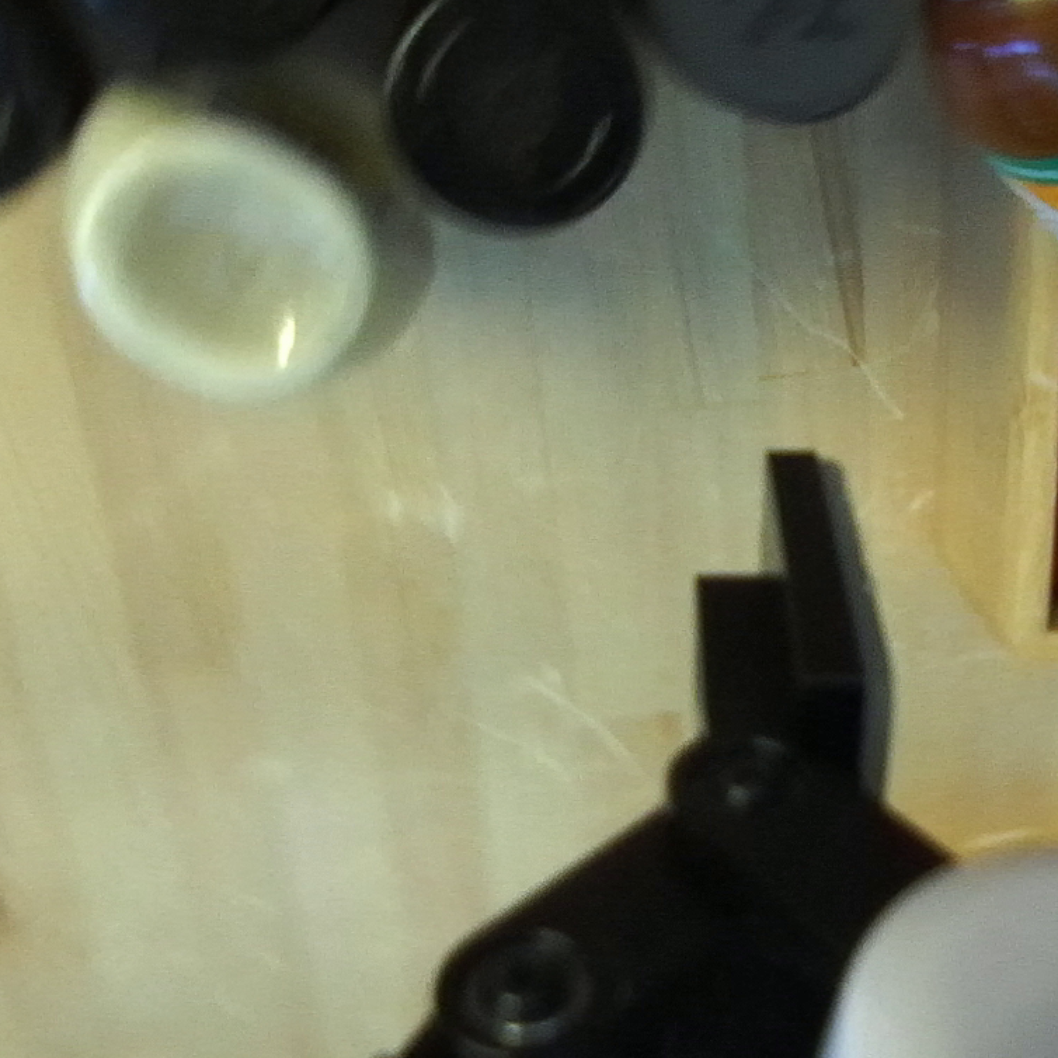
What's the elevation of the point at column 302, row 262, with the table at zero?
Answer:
about 0.136 meters
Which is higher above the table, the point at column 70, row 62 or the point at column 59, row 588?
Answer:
the point at column 70, row 62
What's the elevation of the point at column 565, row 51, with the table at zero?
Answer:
about 0.109 meters
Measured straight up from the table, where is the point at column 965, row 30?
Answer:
about 0.116 meters
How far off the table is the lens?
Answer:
about 0.359 meters
